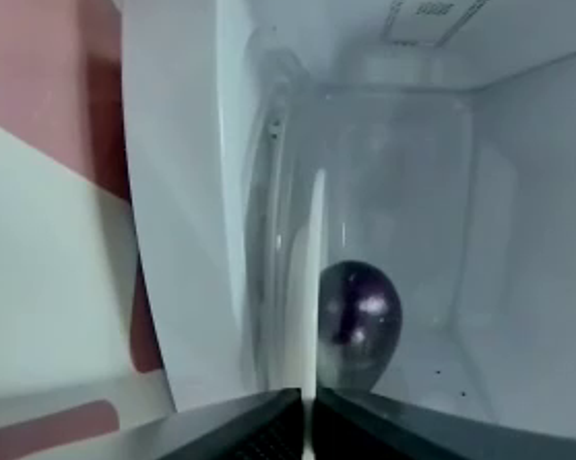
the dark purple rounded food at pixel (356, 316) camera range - 12 cm
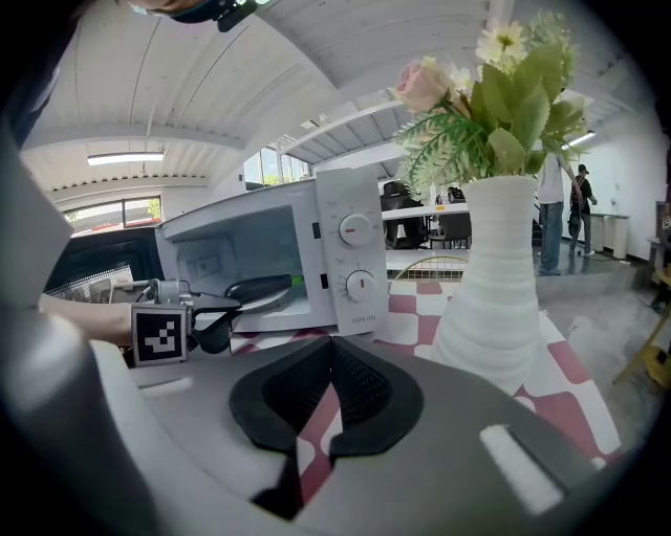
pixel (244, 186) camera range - 403 cm
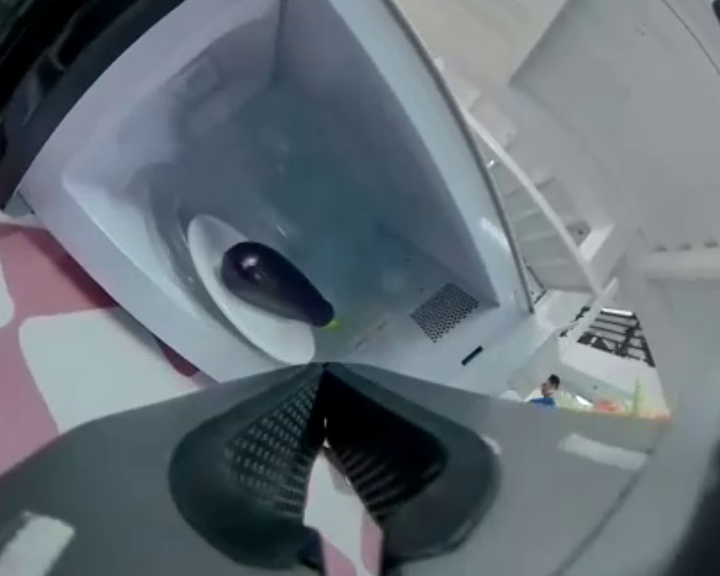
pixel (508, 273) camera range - 21 cm
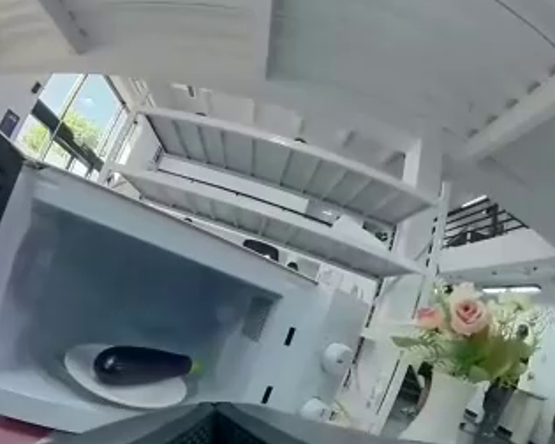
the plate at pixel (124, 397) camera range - 20 cm
